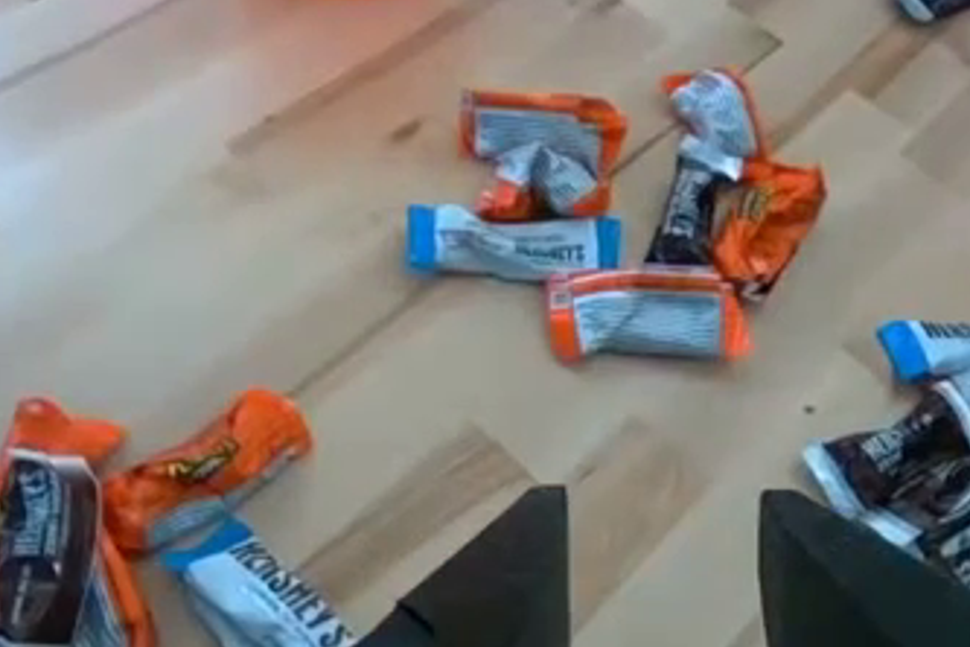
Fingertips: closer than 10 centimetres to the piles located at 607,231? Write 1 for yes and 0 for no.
0
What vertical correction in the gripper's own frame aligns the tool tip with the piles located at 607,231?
down: 3.2 centimetres
